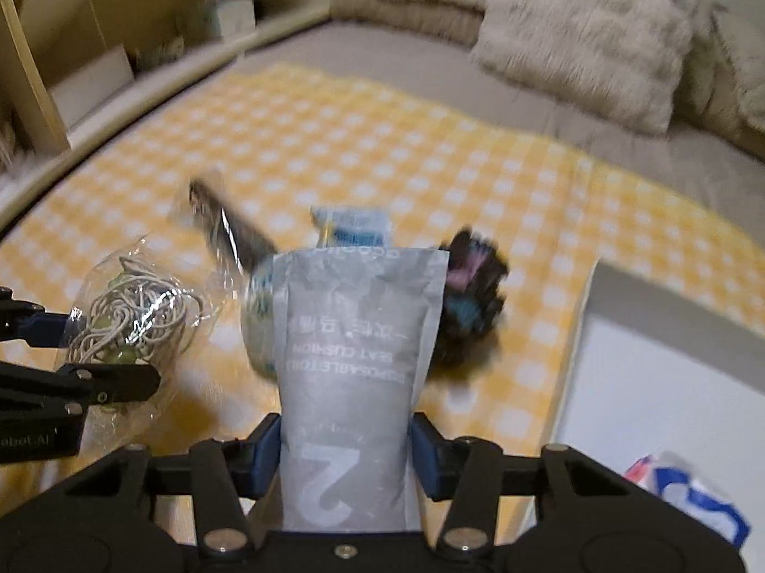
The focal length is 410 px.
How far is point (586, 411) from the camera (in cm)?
23.2
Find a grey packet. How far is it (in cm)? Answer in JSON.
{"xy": [356, 314], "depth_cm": 12.9}
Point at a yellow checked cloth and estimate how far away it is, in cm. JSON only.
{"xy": [295, 138], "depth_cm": 43.2}
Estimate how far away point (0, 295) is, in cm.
16.2
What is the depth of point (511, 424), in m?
0.236
